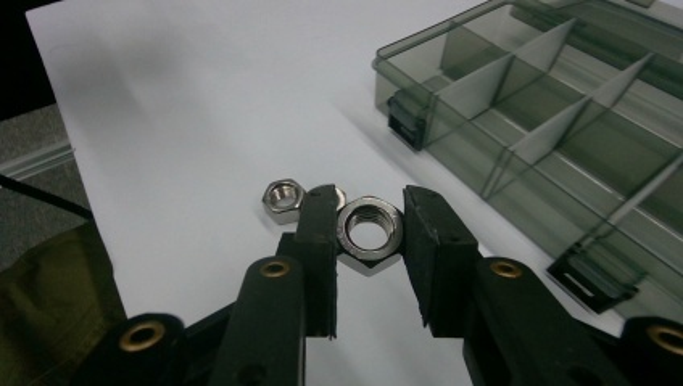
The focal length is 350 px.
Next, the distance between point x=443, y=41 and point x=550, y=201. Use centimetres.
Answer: approx. 13.6 cm
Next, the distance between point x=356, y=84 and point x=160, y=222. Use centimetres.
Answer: approx. 16.0 cm
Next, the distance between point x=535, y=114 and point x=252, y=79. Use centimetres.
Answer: approx. 19.4 cm
